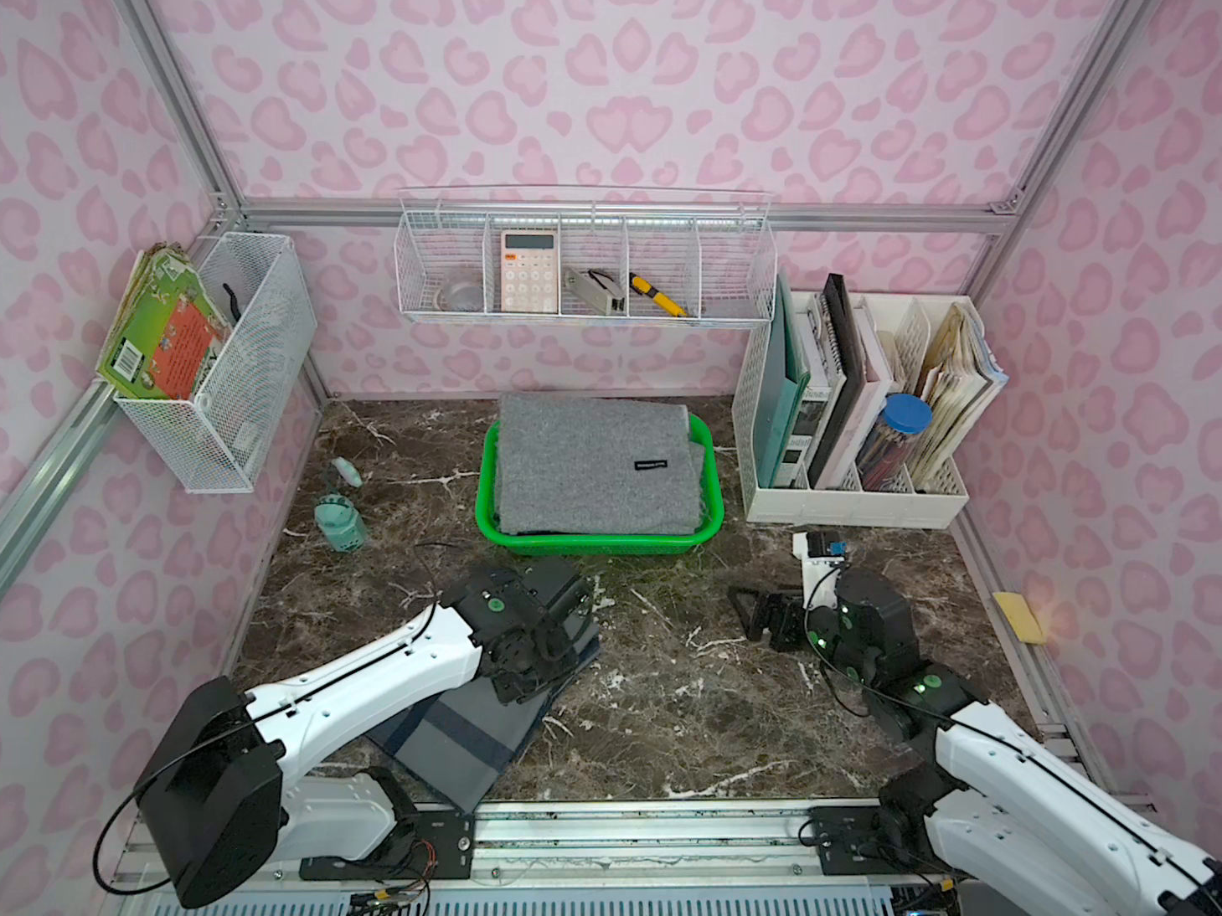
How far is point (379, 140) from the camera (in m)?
0.905
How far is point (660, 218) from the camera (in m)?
0.958
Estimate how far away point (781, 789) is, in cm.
78.9
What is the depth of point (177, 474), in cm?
79.3
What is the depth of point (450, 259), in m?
1.015
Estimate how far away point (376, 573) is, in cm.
99.2
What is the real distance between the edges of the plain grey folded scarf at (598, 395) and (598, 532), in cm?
22.8
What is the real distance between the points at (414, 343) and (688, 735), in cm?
81.6
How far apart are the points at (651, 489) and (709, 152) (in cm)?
50.3
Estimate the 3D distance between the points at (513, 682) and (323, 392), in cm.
78.6
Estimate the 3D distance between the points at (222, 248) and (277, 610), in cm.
53.8
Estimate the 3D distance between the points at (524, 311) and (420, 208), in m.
0.217
